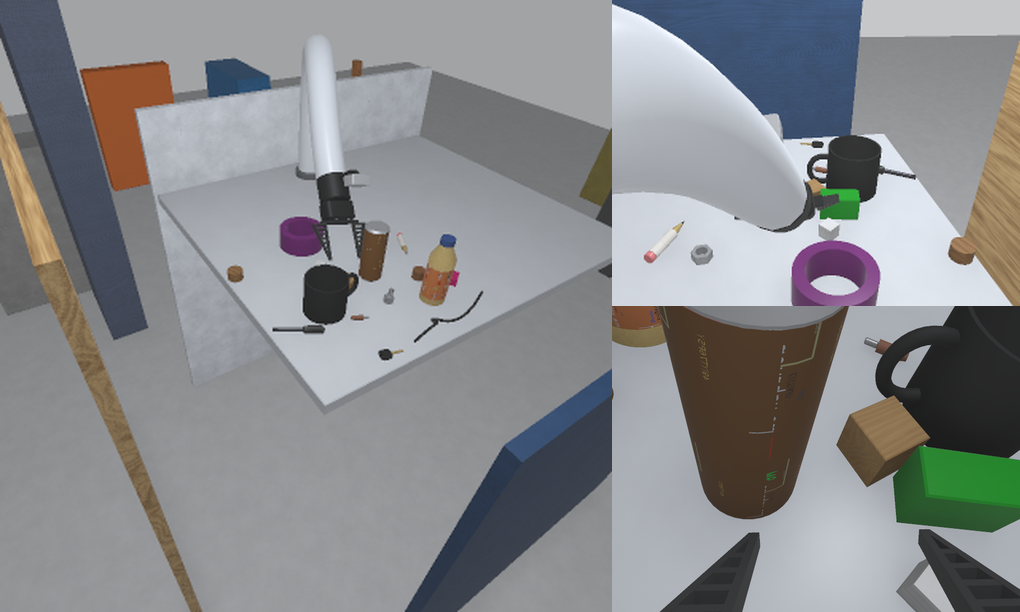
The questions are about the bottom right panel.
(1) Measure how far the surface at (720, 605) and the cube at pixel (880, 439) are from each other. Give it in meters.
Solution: 0.12 m
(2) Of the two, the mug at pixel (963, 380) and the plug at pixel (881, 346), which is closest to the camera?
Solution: The mug
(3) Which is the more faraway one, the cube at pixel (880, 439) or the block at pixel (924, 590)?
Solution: The cube
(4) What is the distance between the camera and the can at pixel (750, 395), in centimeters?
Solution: 9 cm
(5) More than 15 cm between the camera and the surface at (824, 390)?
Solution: Yes
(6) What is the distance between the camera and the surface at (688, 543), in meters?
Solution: 0.17 m
